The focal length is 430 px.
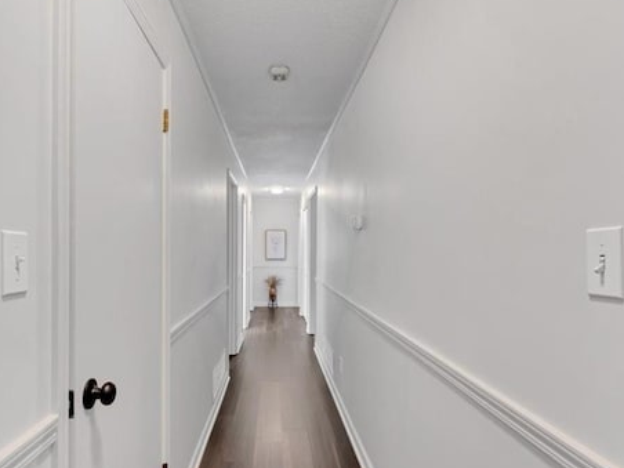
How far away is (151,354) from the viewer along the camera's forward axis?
1498 mm

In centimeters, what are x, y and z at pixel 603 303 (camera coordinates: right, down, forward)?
(47, 11, 73)

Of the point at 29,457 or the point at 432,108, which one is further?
the point at 432,108

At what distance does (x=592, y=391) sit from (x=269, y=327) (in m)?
6.02

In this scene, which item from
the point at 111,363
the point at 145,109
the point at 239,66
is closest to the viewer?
the point at 111,363

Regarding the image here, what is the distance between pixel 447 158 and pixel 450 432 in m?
0.83

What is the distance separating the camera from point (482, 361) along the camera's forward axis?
3.65 ft

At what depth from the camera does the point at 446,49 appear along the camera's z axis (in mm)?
1396

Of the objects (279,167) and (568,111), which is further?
(279,167)

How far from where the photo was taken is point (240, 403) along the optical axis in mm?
3354

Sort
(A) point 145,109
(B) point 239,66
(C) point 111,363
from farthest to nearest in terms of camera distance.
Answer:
1. (B) point 239,66
2. (A) point 145,109
3. (C) point 111,363

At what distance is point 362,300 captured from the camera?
8.52 feet

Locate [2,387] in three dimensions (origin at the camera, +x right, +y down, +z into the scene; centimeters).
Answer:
(-55, 27, 70)

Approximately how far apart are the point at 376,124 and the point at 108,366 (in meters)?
1.73

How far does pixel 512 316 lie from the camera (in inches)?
38.6

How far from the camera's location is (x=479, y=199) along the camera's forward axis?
1.15 metres

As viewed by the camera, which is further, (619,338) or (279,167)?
(279,167)

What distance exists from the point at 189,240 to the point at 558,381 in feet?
5.87

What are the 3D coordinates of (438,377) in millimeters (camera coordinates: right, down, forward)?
(403, 465, 1396)

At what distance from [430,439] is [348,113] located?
228 cm

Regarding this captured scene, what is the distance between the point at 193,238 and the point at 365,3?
1432 millimetres

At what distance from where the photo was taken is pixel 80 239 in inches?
38.3

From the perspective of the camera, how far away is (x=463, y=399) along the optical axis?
1.22 meters
